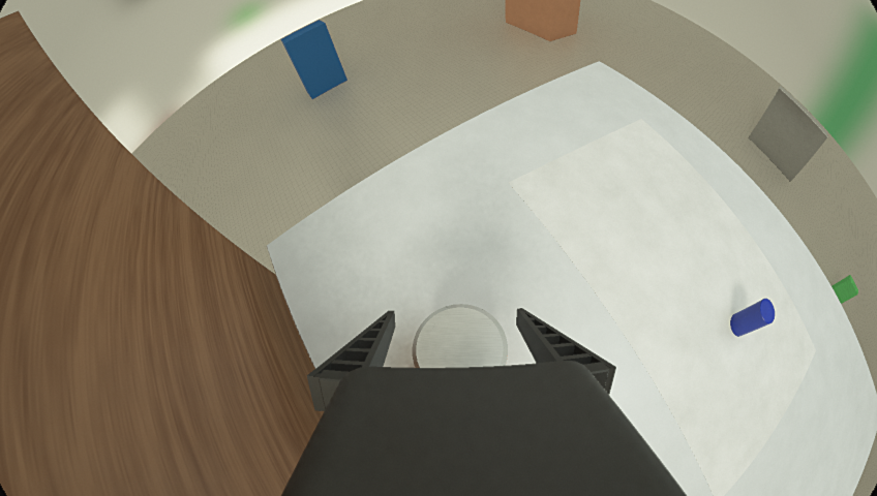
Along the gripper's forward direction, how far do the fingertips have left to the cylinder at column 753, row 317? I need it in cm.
about 7 centimetres
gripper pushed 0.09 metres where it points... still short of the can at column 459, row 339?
no
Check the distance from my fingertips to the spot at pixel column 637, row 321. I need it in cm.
about 28 centimetres
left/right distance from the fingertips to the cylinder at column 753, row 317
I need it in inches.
right by 15 inches
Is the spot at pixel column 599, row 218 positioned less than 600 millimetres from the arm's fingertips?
yes
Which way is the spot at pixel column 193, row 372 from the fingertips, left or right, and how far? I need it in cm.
left by 21 centimetres
